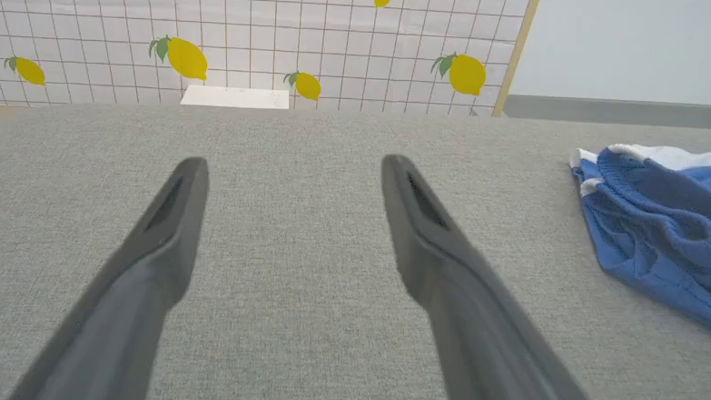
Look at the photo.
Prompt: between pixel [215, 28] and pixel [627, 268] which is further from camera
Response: pixel [215, 28]

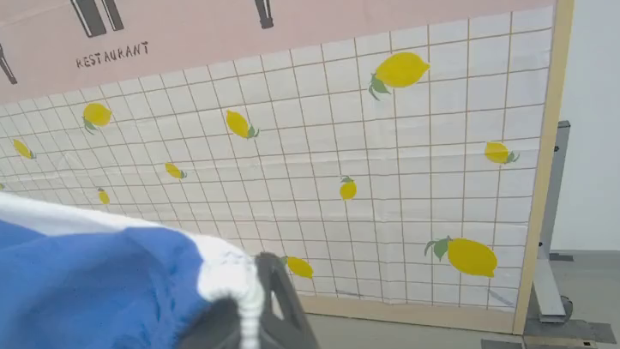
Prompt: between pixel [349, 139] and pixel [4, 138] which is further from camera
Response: pixel [4, 138]

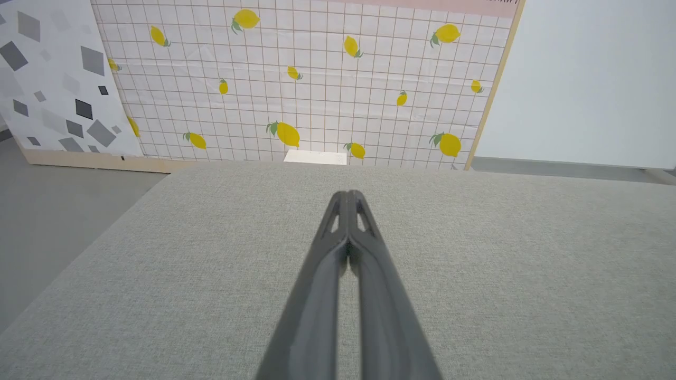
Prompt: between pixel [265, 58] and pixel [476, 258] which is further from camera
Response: pixel [265, 58]

